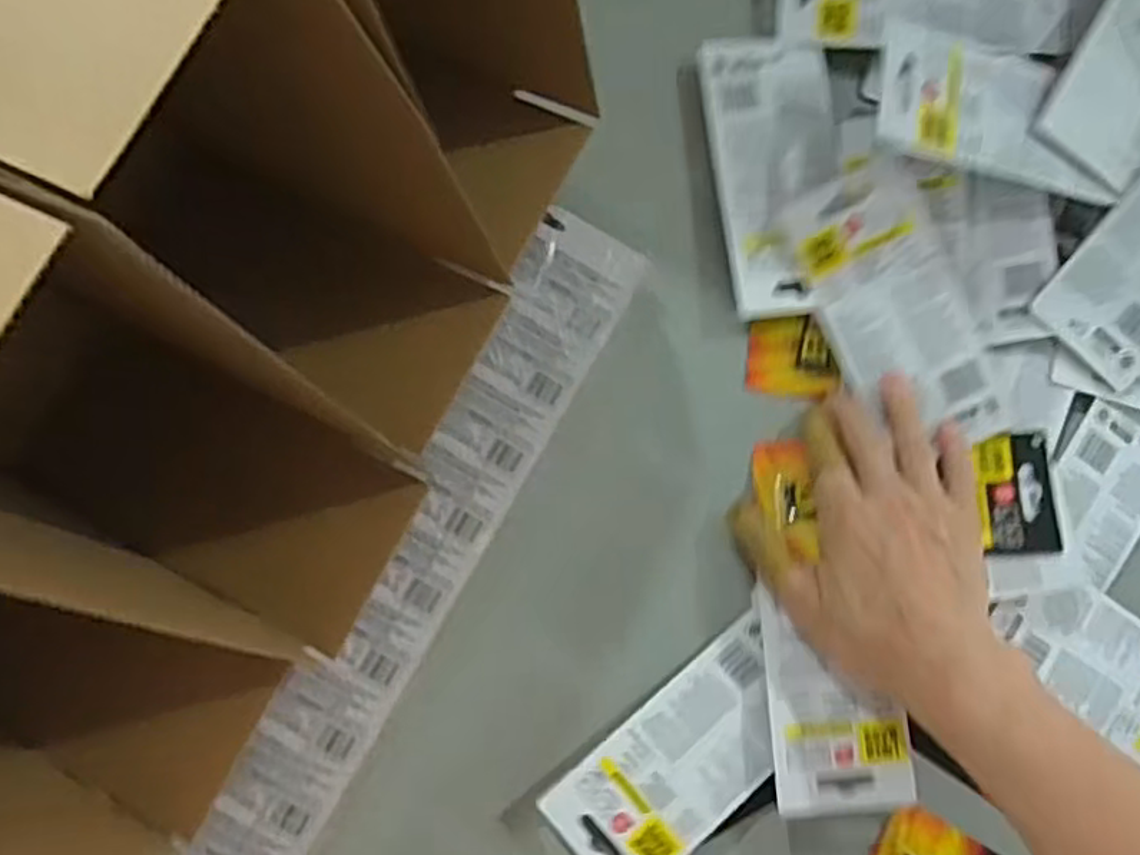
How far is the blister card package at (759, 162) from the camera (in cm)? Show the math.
Opposite edges: (759, 38), (798, 314)
Physical size ≈ 15.2 cm
Size in pixels = √((798 - 759)² + (314 - 38)²) = 279 px
Focal length ≈ 900 px
Depth = focal length · physical size / size in pixels = 900 · 15.2 / 279 = 49.0 cm
